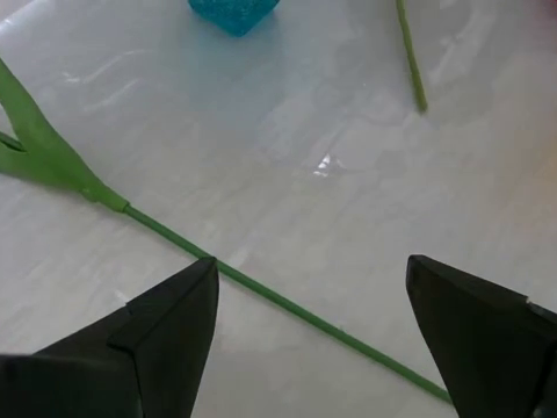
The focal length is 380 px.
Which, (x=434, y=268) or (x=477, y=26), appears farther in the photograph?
(x=477, y=26)

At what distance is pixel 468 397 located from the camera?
0.079 m

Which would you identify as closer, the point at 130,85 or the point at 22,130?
the point at 22,130

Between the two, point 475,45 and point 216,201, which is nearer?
point 216,201

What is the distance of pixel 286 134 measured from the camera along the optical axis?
207 mm

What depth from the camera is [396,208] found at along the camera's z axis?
196mm

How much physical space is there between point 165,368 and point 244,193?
12.3cm

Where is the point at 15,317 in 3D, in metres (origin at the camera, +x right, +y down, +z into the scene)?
(-0.107, 0.044, 0.151)

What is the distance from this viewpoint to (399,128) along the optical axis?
219mm

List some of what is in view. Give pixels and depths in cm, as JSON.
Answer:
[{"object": "tulip stem", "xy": [248, 285], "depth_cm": 16.8}]

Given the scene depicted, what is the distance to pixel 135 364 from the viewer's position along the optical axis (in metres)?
0.060

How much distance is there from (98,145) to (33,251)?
0.059 meters

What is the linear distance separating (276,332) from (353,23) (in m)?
0.205

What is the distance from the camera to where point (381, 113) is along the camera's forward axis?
0.727 feet

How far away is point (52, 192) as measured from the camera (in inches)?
6.91

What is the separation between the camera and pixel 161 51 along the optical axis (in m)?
0.221

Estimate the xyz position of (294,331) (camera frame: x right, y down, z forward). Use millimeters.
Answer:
(7, 53, 163)

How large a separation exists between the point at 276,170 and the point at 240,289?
0.065 meters
